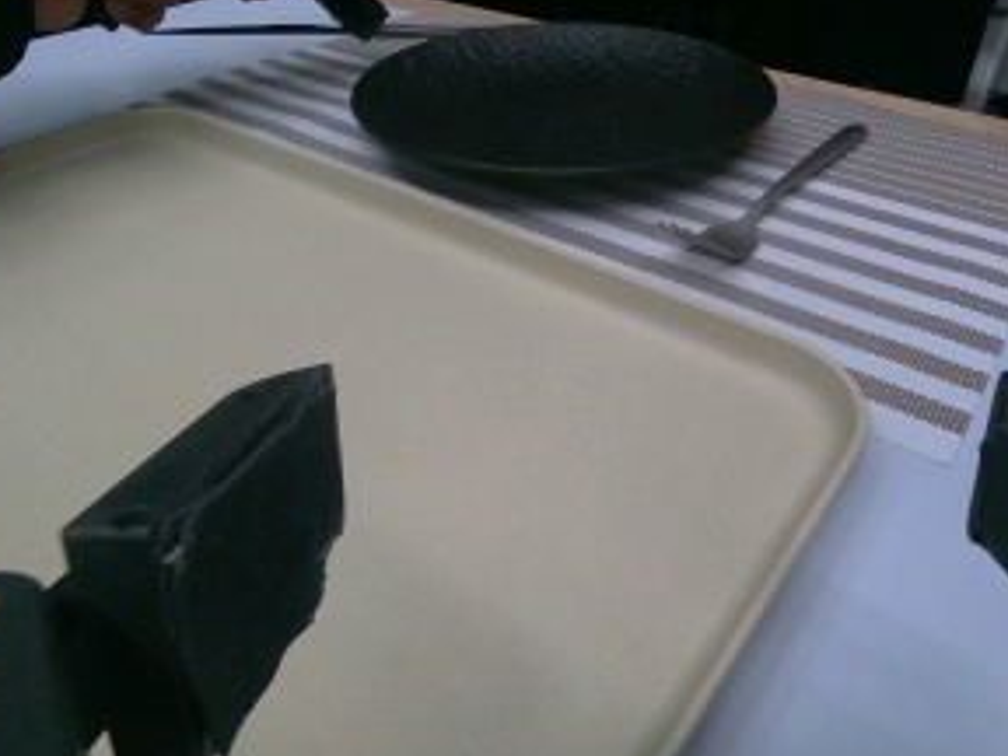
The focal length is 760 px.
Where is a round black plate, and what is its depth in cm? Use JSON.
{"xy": [547, 96], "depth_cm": 40.5}
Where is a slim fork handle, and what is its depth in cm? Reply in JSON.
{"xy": [852, 134], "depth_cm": 38.1}
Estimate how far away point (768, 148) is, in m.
0.373
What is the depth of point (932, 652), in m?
0.167
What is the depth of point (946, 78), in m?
1.728
